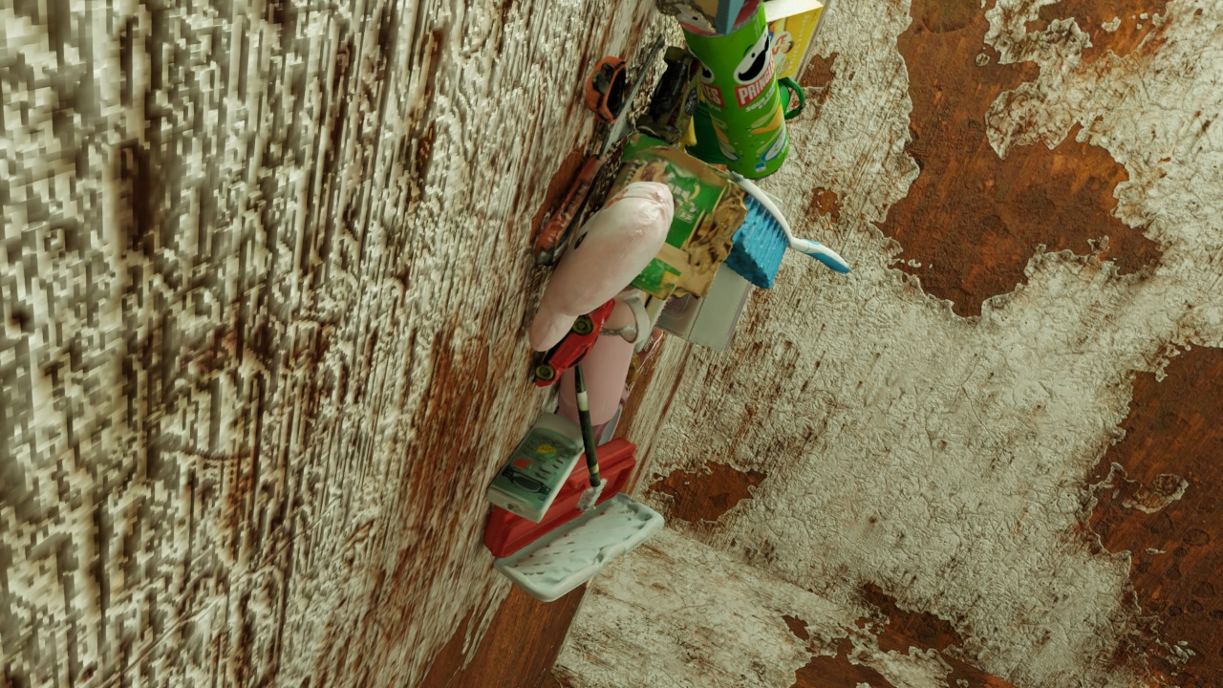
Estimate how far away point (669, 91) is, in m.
0.724
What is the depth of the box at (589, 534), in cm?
89.8
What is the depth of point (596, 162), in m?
0.631
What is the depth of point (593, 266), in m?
0.631
